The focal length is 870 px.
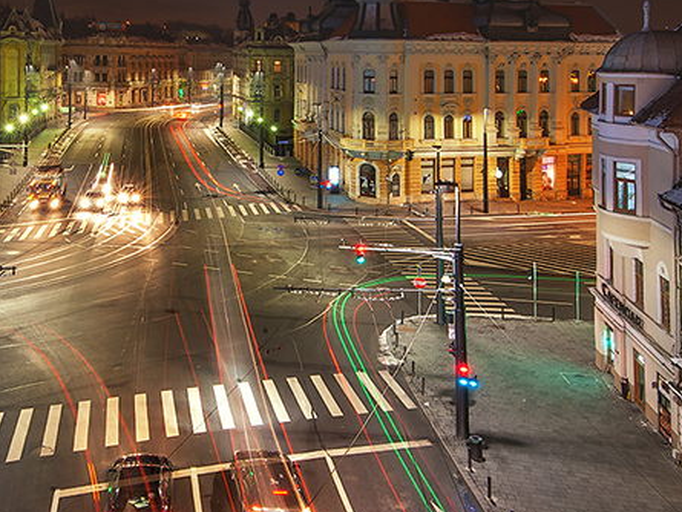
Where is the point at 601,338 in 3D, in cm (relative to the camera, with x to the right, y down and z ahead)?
(925, 290, 3131)

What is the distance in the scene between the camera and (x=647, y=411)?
2699cm

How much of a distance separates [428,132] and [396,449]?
146 feet

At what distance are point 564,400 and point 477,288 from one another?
46.4 ft

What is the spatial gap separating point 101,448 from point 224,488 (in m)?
4.57

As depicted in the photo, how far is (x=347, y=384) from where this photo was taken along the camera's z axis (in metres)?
30.0

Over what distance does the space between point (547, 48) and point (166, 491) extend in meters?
55.3

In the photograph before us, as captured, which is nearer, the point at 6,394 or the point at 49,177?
the point at 6,394

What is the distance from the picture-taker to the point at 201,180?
79062mm

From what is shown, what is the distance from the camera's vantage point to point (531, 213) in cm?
6233

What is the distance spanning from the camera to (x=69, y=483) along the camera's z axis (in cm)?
2233

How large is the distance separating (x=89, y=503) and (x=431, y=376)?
13.3 metres

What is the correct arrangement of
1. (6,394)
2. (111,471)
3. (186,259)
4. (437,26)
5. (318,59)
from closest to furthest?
(111,471) < (6,394) < (186,259) < (437,26) < (318,59)

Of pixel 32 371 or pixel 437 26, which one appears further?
pixel 437 26

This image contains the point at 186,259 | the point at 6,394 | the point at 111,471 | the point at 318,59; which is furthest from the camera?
the point at 318,59

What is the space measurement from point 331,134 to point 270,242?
23.5 meters

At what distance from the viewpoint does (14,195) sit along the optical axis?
6777cm

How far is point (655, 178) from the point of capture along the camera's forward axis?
2589 cm

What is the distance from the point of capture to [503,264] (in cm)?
4701

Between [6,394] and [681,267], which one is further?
[6,394]

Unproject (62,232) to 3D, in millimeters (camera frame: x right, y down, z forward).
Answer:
(-17872, -1525, 55292)

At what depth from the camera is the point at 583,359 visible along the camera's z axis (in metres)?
32.2

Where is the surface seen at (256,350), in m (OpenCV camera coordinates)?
(-3.18, 3.55, 32.90)
